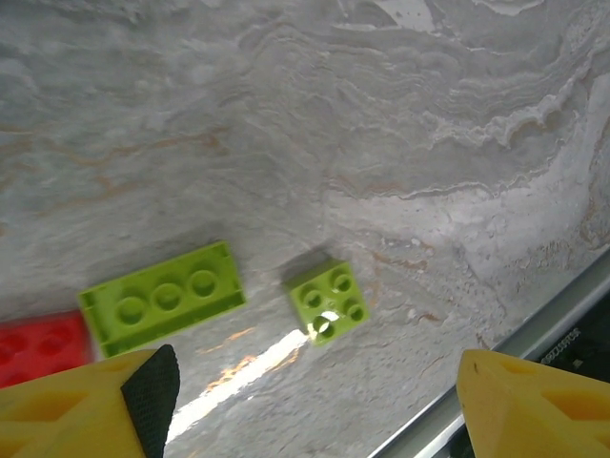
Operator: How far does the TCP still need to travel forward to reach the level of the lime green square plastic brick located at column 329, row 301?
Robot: 8 centimeters
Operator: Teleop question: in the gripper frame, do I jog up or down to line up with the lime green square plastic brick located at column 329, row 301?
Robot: down
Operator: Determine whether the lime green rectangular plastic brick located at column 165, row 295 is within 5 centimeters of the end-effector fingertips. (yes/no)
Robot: no
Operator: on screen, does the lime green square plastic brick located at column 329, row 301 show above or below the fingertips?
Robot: above
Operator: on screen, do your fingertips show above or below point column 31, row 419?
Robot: above
